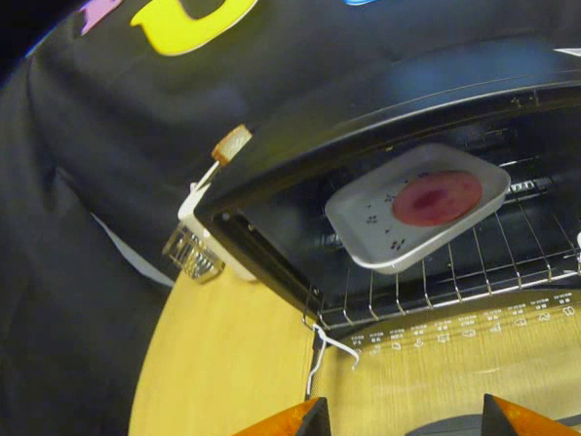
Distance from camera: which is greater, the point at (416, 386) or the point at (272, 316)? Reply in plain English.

the point at (272, 316)

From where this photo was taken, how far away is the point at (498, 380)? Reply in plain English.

Somewhere near 16.2 centimeters.

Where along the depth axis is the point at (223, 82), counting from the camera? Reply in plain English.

59.5 centimeters or so.

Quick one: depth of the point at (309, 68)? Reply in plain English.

Around 55.2 centimeters.

